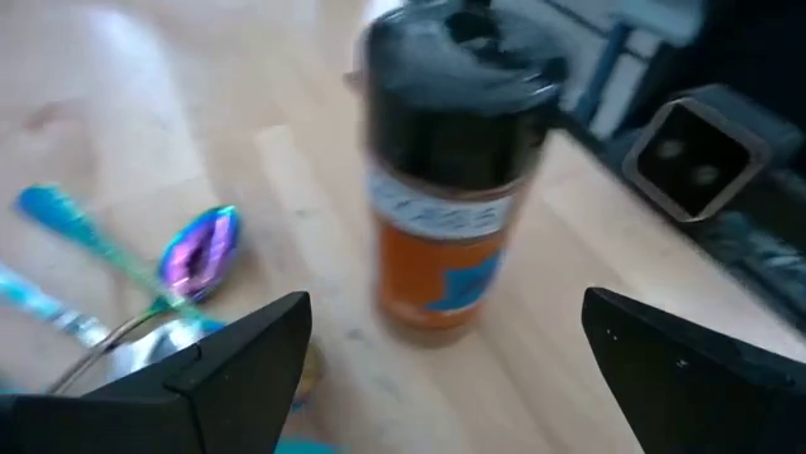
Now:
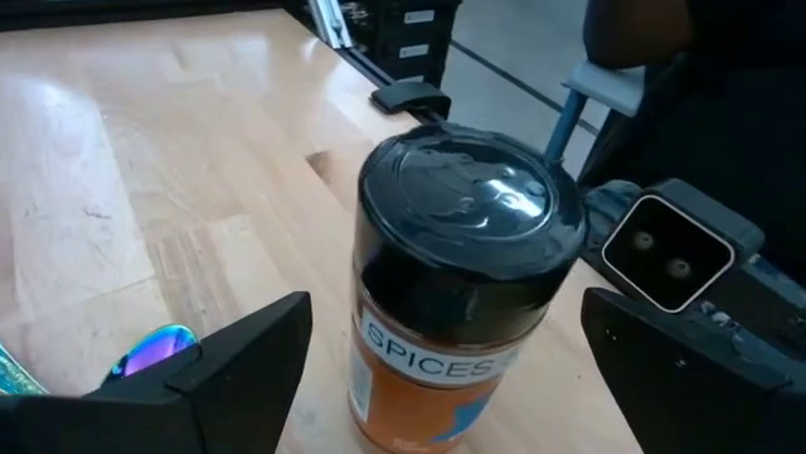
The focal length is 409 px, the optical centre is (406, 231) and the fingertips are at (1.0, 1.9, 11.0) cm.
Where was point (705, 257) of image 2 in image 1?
[732, 162]
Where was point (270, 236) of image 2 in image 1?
[306, 144]
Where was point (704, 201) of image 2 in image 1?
[741, 104]
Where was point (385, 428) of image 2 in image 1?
[393, 292]
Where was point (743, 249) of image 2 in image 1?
[777, 151]
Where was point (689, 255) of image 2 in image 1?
[717, 160]
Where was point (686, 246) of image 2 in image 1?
[715, 151]
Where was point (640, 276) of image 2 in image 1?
[666, 184]
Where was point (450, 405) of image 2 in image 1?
[451, 262]
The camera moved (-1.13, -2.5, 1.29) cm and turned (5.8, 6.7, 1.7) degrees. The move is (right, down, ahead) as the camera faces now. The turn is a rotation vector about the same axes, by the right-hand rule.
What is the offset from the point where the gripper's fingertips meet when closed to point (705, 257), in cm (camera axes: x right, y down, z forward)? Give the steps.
Same point in image 1: (732, 162)
Lens distortion: small
Without the rotation = (732, 162) rotated by (-5.8, -6.7, -1.7) degrees = (656, 200)
Parallax in y = 200 − 257 = -57 px
Pixels from centre = 200 − 231 = -31 px
Depth = (focal length × move down − pixels from centre × move ahead) / parallax = (409 × (-2.5) − (-31) × 1.29) / (-57) = (-1022.5 − (-39.99)) / (-57) = -982.51 / (-57) = 17.2 cm
Right of the camera ≈ 12.8 cm
Down from the camera ≈ 1.1 cm
From the fingertips = (right, down, depth) − fingertips = (12.8, 1.1, 17.2) − (1.0, 1.9, 11.0) = (11.8, -0.8, 6.2) cm
Is that point where the fingertips would close? no
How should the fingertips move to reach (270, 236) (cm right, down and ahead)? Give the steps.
Same point in image 1: (306, 144)
Lens distortion: small
Without the rotation = (306, 144) rotated by (-5.8, -6.7, -1.7) degrees = (254, 188)
Parallax in y = 188 − 236 = -48 px
Pixels from centre = 188 − 231 = -43 px
Depth = (focal length × move down − pixels from centre × move ahead) / parallax = (409 × (-2.5) − (-43) × 1.29) / (-48) = (-1022.5 − (-55.47)) / (-48) = -967.03 / (-48) = 20.1 cm
Right of the camera = (x − centre x) × depth / focal length = (270 − 406) × 20.1 / 409 = -6.7 cm
Down from the camera = (y − centre y) × depth / focal length = (236 − 231) × 20.1 / 409 = 0.2 cm
From the fingertips = (right, down, depth) − fingertips = (-6.7, 0.2, 20.1) − (1.0, 1.9, 11.0) = (-7.7, -1.7, 9.1) cm
Is that point where the fingertips would close? no
